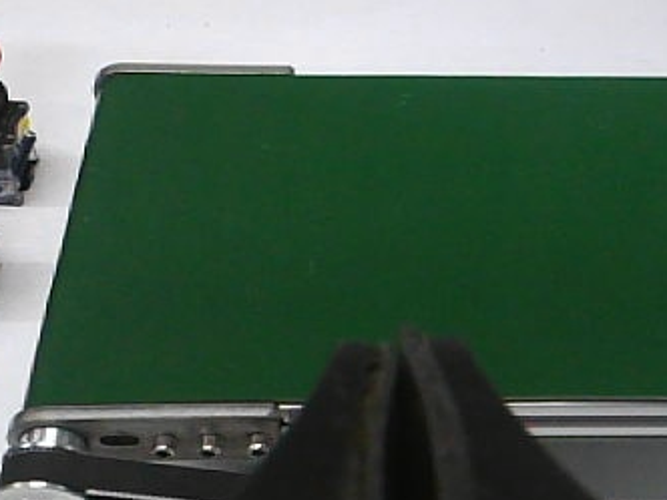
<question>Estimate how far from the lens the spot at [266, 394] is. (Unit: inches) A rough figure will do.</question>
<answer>~12 in</answer>
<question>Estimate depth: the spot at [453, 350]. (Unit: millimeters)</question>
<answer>~109 mm</answer>
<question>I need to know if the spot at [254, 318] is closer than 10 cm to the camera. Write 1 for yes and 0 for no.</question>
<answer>0</answer>
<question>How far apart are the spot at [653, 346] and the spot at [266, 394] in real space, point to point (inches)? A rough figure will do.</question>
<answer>~5 in</answer>
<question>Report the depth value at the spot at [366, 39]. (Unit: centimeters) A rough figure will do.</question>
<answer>~52 cm</answer>
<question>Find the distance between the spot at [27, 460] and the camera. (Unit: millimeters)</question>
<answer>~297 mm</answer>
